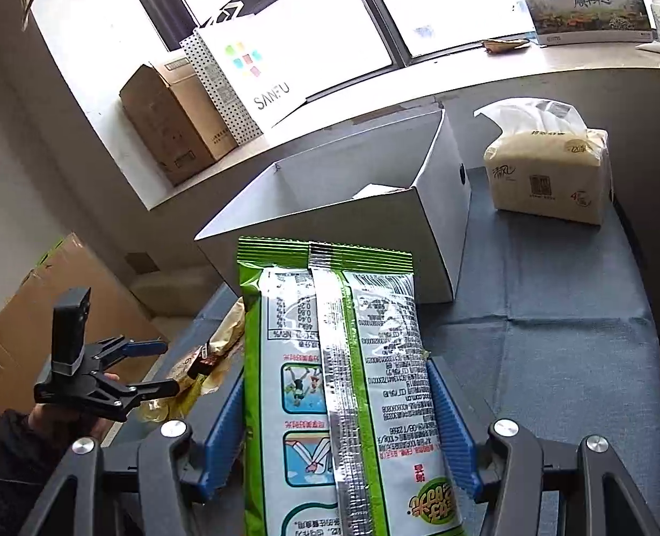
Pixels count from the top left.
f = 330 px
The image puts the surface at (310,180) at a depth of 51.2 centimeters.
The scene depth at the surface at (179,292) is 103.2 centimeters.
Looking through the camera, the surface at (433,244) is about 25.3 centimeters away.
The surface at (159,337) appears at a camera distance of 98.6 centimeters.
